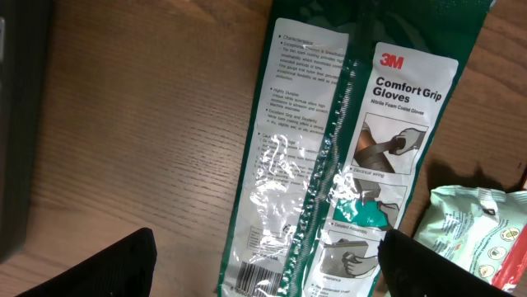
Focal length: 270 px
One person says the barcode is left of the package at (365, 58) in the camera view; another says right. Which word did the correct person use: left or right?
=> left
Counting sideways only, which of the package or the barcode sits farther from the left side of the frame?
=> the package
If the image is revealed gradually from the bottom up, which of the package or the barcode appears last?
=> the package
